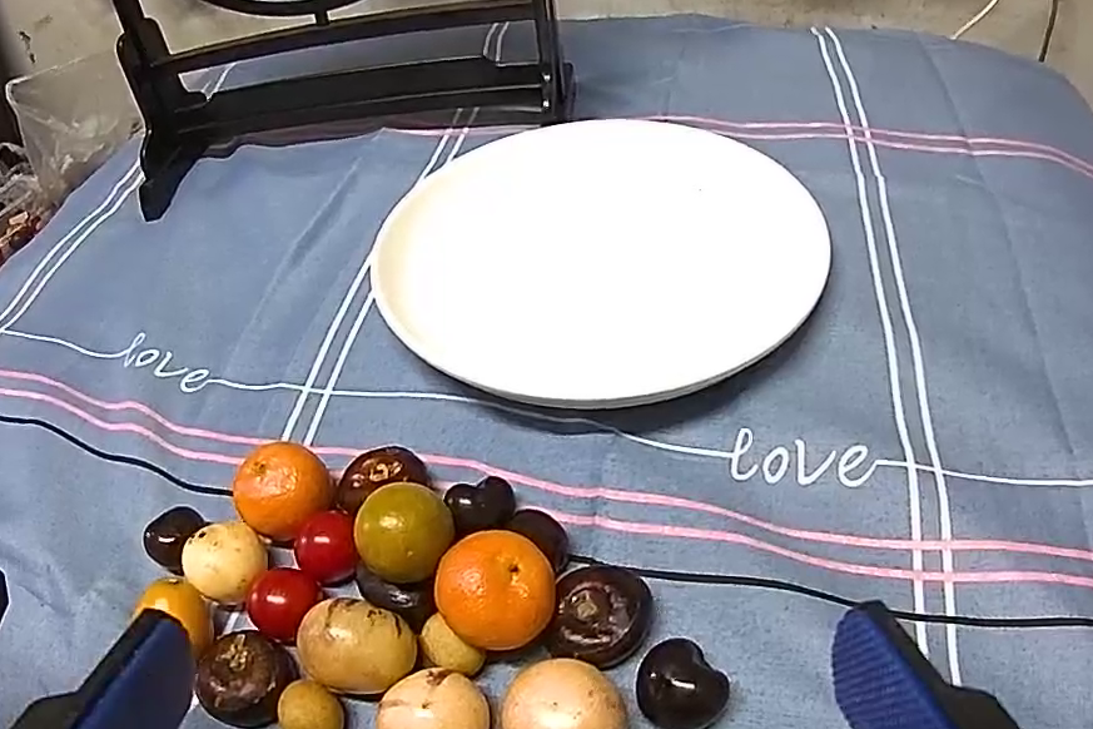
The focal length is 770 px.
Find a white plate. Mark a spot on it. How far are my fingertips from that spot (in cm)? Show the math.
Where the fingertips would meet: pixel (523, 604), depth ≈ 12.9 cm
White plate: pixel (612, 261), depth ≈ 44.3 cm
Ahead = object depth - fingertip depth = 44.3 - 12.9 = 31.4 cm
Right of the fingertips ≈ 5.5 cm
Down from the fingertips ≈ -11.3 cm
Total distance = √(ahead² + right² + down²) = √(31.4² + 5.5² + (-11.3)²) = 33.8 cm
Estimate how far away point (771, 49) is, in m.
0.586
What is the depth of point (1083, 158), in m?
0.443
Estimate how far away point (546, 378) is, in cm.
38.5
